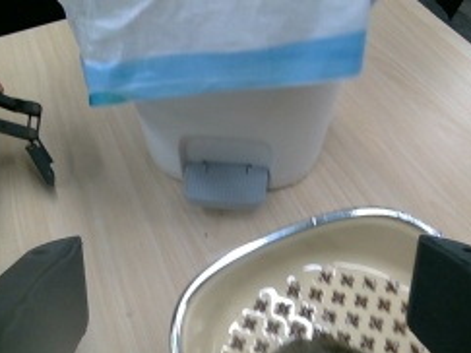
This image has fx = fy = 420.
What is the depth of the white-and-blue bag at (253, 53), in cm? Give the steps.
Actual size ≈ 13.9 cm
Endpoints: (82, 53), (363, 53)
Size in pixels = 363 - 82 = 281 px
Depth = focal length × actual size / size in pixels = 420 × 13.9 / 281 = 20.8 cm
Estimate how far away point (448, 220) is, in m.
0.352
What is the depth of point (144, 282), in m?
0.333
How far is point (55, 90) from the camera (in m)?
0.458
